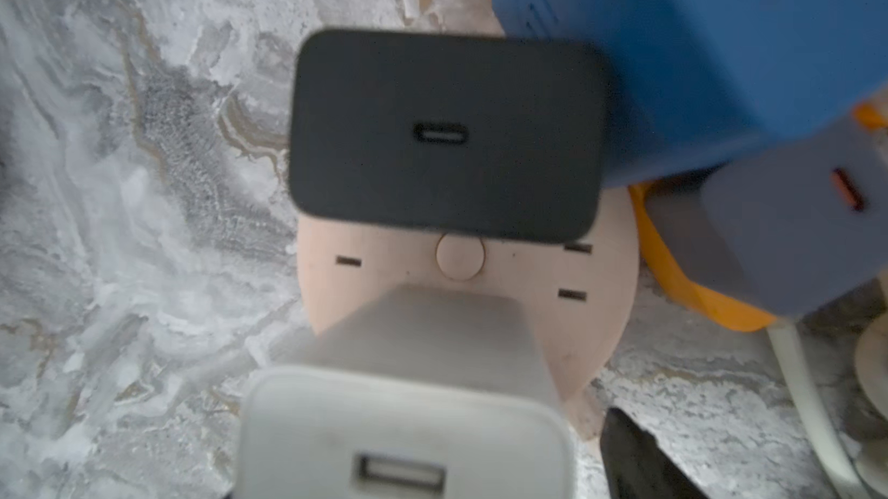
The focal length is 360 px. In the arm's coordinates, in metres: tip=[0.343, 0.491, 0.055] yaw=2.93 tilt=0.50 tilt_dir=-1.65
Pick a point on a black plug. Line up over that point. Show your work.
Black plug: at (446, 131)
Spot straight below the gripper: (478, 375)
Offset right in the picture ≈ -0.001 m
Offset up in the picture ≈ 0.063 m
Picture right, in the arm's axes = (cos(yaw), sin(yaw)) = (cos(2.93), sin(2.93)) = (-0.978, 0.210)
Picture up, in the arm's axes = (-sin(yaw), cos(yaw)) = (-0.210, -0.978)
Move = offset right * picture right + offset up * picture up = -0.001 * (-0.978, 0.210) + 0.063 * (-0.210, -0.978) = (-0.012, -0.062) m
Target = tip + move = (0.343, 0.491) + (-0.012, -0.062) = (0.331, 0.429) m
Length of the move = sqrt((-0.012)^2 + (-0.062)^2) = 0.063 m
Lined up already (within 0.02 m)? 0.063 >= 0.02, so no
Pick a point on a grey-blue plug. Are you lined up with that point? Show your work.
Grey-blue plug: at (807, 221)
Spot straight below the gripper: (478, 375)
Offset right in the picture ≈ 0.059 m
Offset up in the picture ≈ 0.052 m
Picture right, in the arm's axes = (cos(yaw), sin(yaw)) = (cos(2.93), sin(2.93)) = (-0.978, 0.210)
Picture up, in the arm's axes = (-sin(yaw), cos(yaw)) = (-0.210, -0.978)
Move = offset right * picture right + offset up * picture up = 0.059 * (-0.978, 0.210) + 0.052 * (-0.210, -0.978) = (-0.069, -0.038) m
Target = tip + move = (0.343, 0.491) + (-0.069, -0.038) = (0.274, 0.453) m
Length of the move = sqrt((-0.069)^2 + (-0.038)^2) = 0.079 m
Lined up (within 0.02 m)? 0.079 >= 0.02, so no
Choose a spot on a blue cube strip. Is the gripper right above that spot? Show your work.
Blue cube strip: at (750, 20)
Spot straight below the gripper: (478, 375)
Offset right in the picture ≈ 0.035 m
Offset up in the picture ≈ 0.071 m
Picture right, in the arm's axes = (cos(yaw), sin(yaw)) = (cos(2.93), sin(2.93)) = (-0.978, 0.210)
Picture up, in the arm's axes = (-sin(yaw), cos(yaw)) = (-0.210, -0.978)
Move = offset right * picture right + offset up * picture up = 0.035 * (-0.978, 0.210) + 0.071 * (-0.210, -0.978) = (-0.049, -0.062) m
Target = tip + move = (0.343, 0.491) + (-0.049, -0.062) = (0.294, 0.429) m
Length of the move = sqrt((-0.049)^2 + (-0.062)^2) = 0.079 m
Lined up (within 0.02 m)? 0.079 >= 0.02, so no
